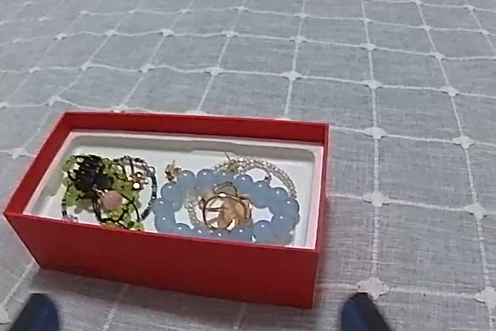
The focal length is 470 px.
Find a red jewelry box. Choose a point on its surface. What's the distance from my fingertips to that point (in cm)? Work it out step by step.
Where the fingertips would meet: pixel (207, 305), depth ≈ 12.9 cm
Red jewelry box: pixel (167, 254), depth ≈ 23.8 cm
Forward = object depth - fingertip depth = 23.8 - 12.9 = 10.9 cm
Right of the fingertips ≈ -2.0 cm
Down from the fingertips ≈ 0.3 cm
Total distance = sqrt(forward^2 + right^2 + down^2) = sqrt(10.9^2 + (-2.0)^2 + 0.3^2) = 11.1 cm
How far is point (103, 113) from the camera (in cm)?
30.7
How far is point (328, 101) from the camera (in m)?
0.375
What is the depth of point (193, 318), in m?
0.251
